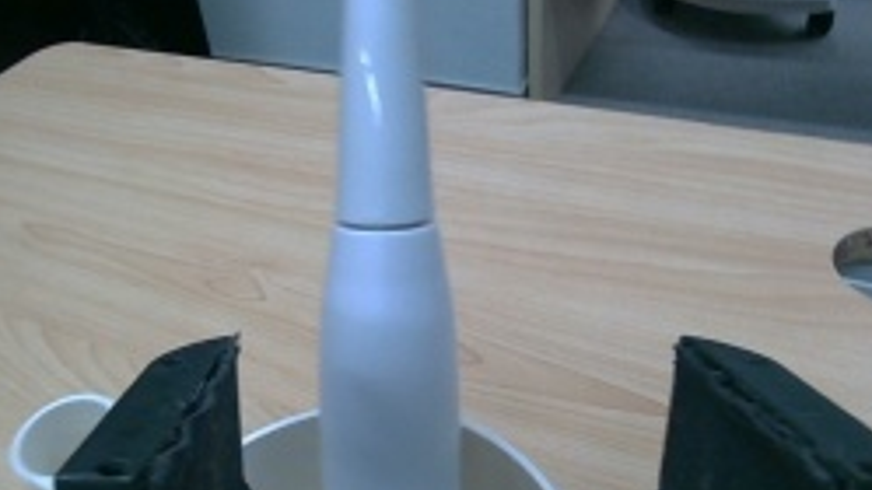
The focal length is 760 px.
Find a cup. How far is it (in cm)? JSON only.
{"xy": [61, 425], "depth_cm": 15.6}
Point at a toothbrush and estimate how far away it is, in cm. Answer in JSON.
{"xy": [390, 362], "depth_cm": 11.3}
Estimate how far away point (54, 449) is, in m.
0.153
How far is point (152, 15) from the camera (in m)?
1.400
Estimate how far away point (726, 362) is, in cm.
9.0
